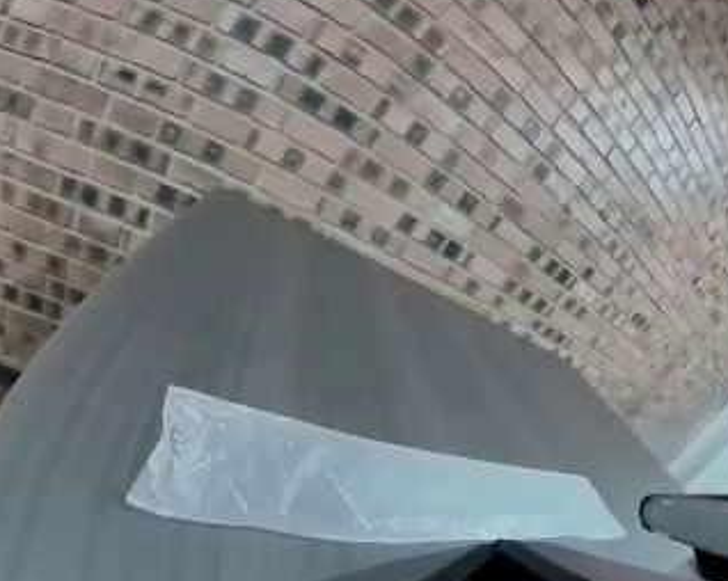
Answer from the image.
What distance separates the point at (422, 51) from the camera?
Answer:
It's 671 mm away.
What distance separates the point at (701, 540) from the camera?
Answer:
It's 96 mm away.
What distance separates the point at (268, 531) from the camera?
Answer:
It's 196 mm away.
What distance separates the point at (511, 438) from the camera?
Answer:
It's 423 mm away.
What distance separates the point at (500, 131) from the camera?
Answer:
It's 747 mm away.
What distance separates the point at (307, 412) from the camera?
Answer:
It's 313 mm away.
